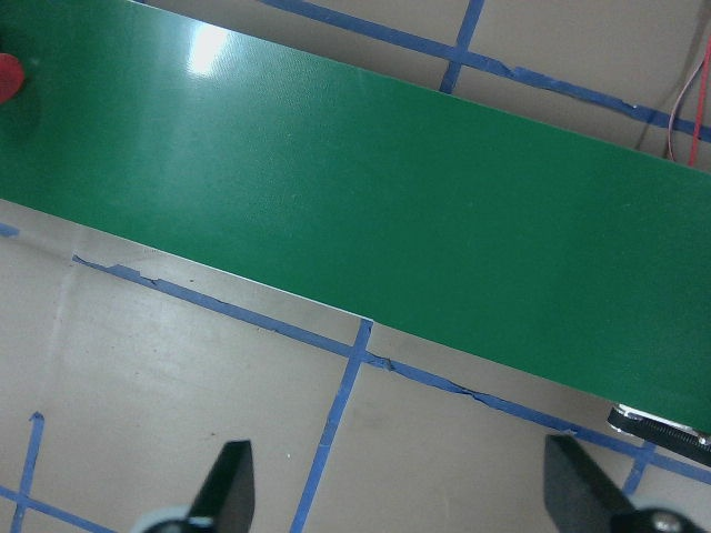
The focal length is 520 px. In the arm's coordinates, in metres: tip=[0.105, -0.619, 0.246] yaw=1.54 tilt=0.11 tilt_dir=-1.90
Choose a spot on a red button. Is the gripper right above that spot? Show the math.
Red button: pixel (11, 67)
Spot straight below the gripper: (405, 333)
Gap right in the image ≈ -0.252 m
Gap up in the image ≈ 0.179 m
Image right, in the arm's axes = (cos(yaw), sin(yaw)) = (cos(1.54), sin(1.54)) = (0.031, 1.000)
Image up, in the arm's axes = (-sin(yaw), cos(yaw)) = (-1.000, 0.031)
Move = gap right × image right + gap up × image up = -0.252 × (0.031, 1.000) + 0.179 × (-1.000, 0.031) = (-0.187, -0.246) m
New position = tip + move = (0.105, -0.619) + (-0.187, -0.246) = (-0.082, -0.865) m
Length of the move = √((-0.187)² + (-0.246)²) = 0.309 m
Lined up (within 0.02 m)? 0.309 ≥ 0.02, so no
